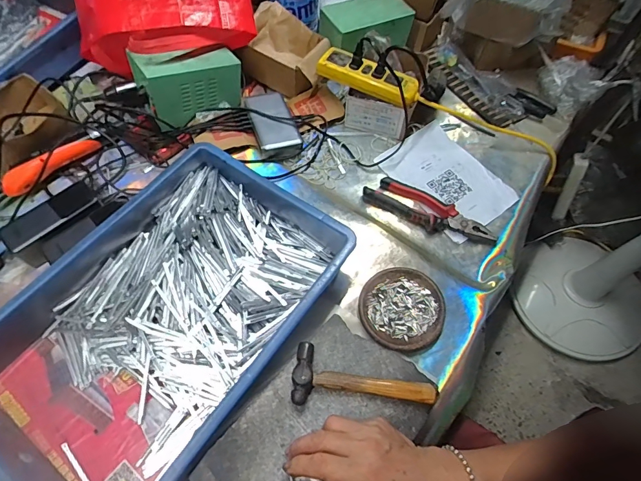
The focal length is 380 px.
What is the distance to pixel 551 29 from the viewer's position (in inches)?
26.54

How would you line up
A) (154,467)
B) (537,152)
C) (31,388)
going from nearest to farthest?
1. (154,467)
2. (31,388)
3. (537,152)

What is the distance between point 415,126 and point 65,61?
2.137 feet

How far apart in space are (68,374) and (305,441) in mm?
320

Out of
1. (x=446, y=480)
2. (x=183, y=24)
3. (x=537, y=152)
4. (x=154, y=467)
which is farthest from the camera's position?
(x=537, y=152)

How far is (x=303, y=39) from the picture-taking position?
722 millimetres

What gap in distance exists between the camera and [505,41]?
0.723 metres

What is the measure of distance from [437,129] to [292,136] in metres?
0.264

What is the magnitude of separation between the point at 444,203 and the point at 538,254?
0.638 m

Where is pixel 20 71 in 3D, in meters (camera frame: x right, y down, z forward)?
(-0.508, -0.286, 0.645)

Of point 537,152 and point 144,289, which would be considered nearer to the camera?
point 144,289

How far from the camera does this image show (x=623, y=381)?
0.989 metres

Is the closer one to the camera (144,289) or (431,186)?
(144,289)

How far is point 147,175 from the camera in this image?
639 mm

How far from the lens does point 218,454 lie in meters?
0.396

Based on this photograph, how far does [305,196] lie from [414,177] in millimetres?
193

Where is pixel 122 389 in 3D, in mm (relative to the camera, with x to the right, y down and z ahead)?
(-243, 183, 468)

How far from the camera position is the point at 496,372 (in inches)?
38.90

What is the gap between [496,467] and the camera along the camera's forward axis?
0.379m

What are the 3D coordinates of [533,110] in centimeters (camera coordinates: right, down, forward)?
(40.9, -24.9, 73.1)

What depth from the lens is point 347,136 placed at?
0.689 metres

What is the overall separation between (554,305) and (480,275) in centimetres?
62.1

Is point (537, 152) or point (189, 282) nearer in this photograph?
point (189, 282)
